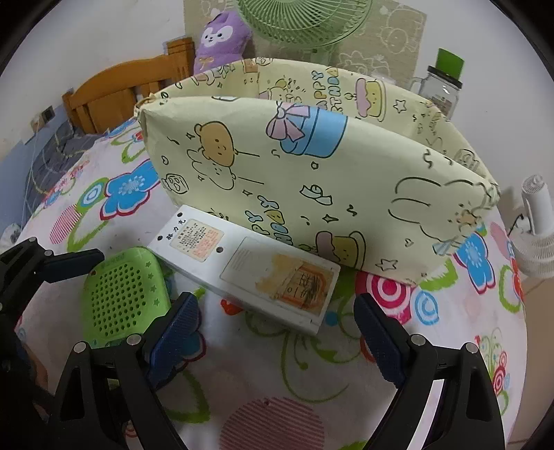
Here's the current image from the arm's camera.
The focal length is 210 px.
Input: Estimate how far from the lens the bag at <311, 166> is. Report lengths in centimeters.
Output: approximately 8.1 cm
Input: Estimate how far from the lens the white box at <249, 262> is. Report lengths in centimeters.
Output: approximately 12.0 cm
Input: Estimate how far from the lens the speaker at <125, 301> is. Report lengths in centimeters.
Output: approximately 10.2 cm
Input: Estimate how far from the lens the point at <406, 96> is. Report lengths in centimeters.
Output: approximately 14.0 cm
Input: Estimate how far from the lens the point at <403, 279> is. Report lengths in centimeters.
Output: approximately 12.2 cm
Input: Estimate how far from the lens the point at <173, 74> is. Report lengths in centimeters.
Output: approximately 42.2 cm
